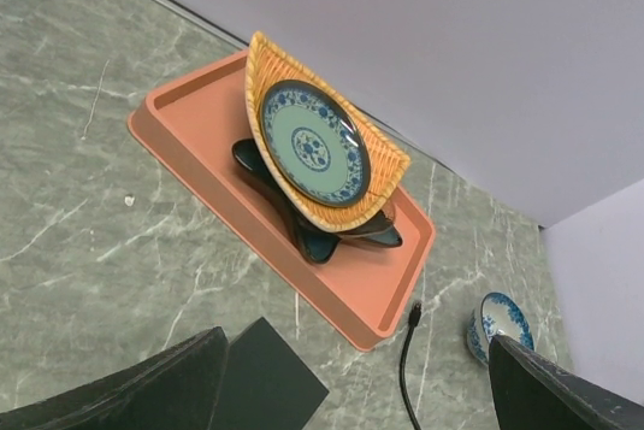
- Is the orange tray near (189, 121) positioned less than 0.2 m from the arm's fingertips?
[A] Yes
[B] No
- B
